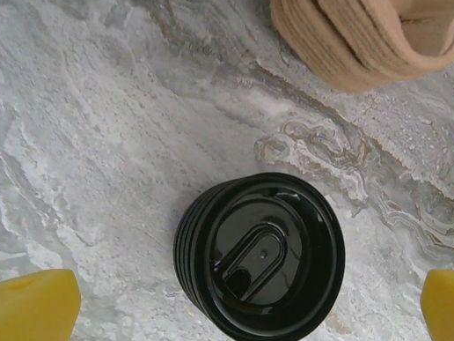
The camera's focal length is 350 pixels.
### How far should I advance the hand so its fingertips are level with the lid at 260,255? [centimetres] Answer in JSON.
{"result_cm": 9.0}

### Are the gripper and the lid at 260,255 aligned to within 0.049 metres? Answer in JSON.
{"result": false}

